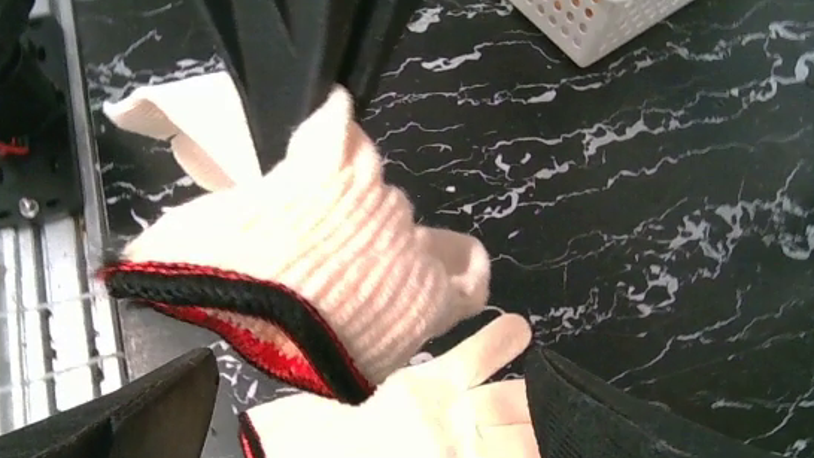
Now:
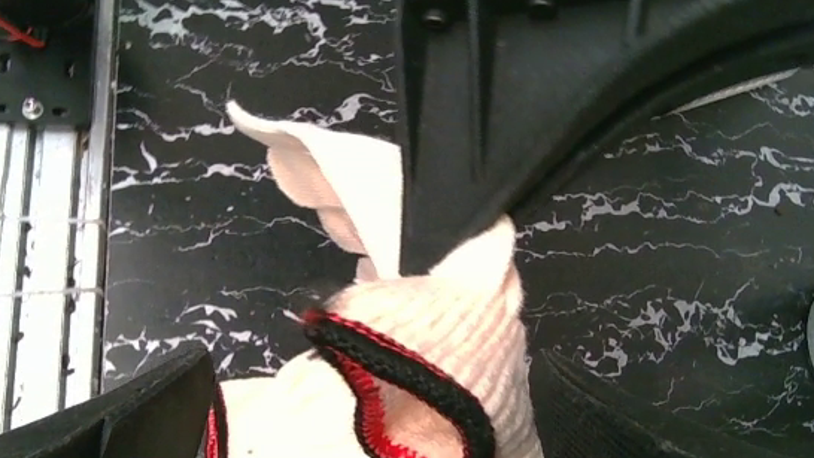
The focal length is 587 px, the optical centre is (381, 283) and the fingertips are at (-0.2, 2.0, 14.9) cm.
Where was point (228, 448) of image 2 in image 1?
out of view
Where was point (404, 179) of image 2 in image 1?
[240, 94]
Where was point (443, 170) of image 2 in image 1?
[267, 66]
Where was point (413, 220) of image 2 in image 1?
[259, 129]
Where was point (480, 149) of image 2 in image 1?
[284, 25]
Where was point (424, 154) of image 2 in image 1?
[248, 60]
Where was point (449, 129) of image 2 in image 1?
[261, 23]
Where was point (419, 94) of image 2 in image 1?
[229, 5]
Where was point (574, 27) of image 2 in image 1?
out of view
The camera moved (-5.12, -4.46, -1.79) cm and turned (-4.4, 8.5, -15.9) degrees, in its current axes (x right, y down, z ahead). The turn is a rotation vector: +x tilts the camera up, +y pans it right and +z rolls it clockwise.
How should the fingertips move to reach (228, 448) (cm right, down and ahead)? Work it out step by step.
Same point in image 1: out of view, so can't triangulate
Depth ≈ 37.3 cm
Right of the camera = (x − centre x) × depth ÷ focal length = (228 − 381) × 37.3 ÷ 587 = -9.7 cm
Down from the camera = (y − centre y) × depth ÷ focal length = (448 − 283) × 37.3 ÷ 587 = 10.5 cm
From the fingertips = (right, down, depth) − fingertips = (-9.7, 10.5, 37.3) − (-0.2, 2.0, 14.9) = (-9.5, 8.5, 22.4) cm
Would the fingertips close on that exact spot? no
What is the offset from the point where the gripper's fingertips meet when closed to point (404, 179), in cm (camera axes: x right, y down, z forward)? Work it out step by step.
Same point in image 1: (240, 94)
Lens distortion: small
With the camera's turn undone = (240, 94) rotated by (4.4, -8.5, 15.9) degrees = (208, -13)
Disparity in x = 208 − 404 = -196 px
Pixels from centre = 208 − 381 = -173 px
Depth = (focal length × move right − pixels from centre × move ahead) ÷ disparity = (587 × (-5.12) − (-173) × (-1.79)) ÷ (-196) = (-3005.44 − 309.67) ÷ (-196) = -3315.11 ÷ (-196) = 16.9 cm
Right of the camera = (x − centre x) × depth ÷ focal length = (404 − 381) × 16.9 ÷ 587 = 0.7 cm
Down from the camera = (y − centre y) × depth ÷ focal length = (179 − 283) × 16.9 ÷ 587 = -3.0 cm
From the fingertips = (right, down, depth) − fingertips = (0.7, -3.0, 16.9) − (-0.2, 2.0, 14.9) = (0.9, -5.0, 2.0) cm
Would the fingertips close on that exact spot? no
